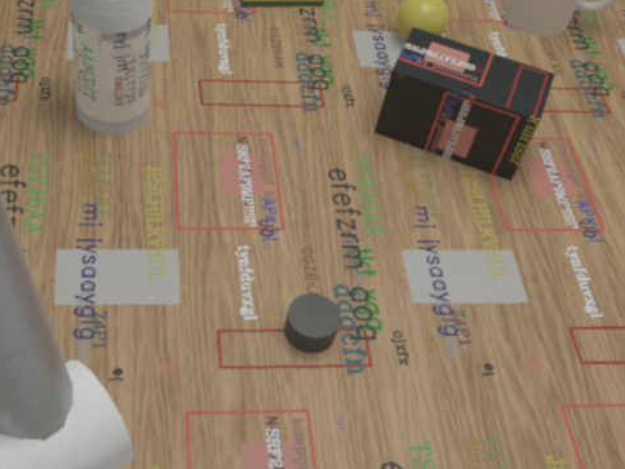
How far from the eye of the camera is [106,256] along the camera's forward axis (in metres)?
0.727

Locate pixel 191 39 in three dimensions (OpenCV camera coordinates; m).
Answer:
(-0.116, -0.187, 0.907)

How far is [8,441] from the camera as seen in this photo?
1.321 feet

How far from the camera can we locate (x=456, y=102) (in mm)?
808

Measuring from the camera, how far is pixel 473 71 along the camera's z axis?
2.689 ft

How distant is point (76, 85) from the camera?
791 millimetres

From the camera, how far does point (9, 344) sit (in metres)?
0.384

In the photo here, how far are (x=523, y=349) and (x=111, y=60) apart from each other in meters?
0.395

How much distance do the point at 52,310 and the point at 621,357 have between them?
43.8cm

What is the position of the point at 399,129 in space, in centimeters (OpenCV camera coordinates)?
(7.7, -9.2, 84.9)

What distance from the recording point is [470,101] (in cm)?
80.2

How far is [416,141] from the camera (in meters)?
0.852
